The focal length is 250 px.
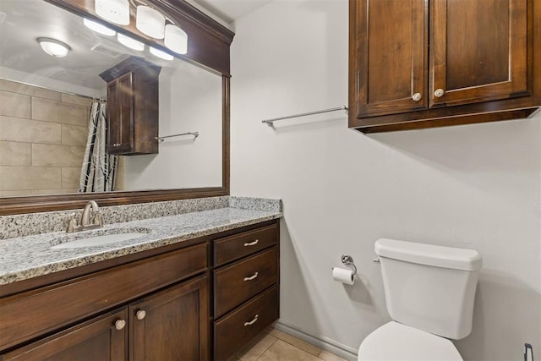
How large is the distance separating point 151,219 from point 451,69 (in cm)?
180

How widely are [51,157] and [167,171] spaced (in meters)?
0.66

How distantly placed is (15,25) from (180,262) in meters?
1.36

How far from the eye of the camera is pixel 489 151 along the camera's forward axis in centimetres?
119

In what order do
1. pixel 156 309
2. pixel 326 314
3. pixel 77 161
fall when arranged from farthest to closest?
pixel 326 314 > pixel 77 161 > pixel 156 309

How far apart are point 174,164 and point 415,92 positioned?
1.59m

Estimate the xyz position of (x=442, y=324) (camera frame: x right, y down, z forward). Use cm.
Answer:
(77, 65, 113)

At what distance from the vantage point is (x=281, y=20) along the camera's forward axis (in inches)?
73.0

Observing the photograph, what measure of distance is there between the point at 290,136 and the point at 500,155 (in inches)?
45.3

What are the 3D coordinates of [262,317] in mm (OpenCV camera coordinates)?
(-55, 932, 1713)

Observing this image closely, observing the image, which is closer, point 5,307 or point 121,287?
point 5,307

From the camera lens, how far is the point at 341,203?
161cm

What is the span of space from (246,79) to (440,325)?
6.53 ft

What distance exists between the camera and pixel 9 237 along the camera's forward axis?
3.71ft

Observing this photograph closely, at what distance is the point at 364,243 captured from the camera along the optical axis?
5.02 feet

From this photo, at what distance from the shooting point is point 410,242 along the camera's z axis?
1354mm

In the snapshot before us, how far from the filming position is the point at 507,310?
46.1 inches

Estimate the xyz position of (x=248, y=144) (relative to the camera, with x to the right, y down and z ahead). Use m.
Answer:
(-0.18, -0.29, 2.04)

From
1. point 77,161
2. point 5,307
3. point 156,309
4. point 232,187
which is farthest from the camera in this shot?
point 232,187

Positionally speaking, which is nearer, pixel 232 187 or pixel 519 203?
pixel 519 203

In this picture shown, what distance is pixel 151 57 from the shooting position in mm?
1722

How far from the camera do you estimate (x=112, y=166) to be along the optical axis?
4.94 ft
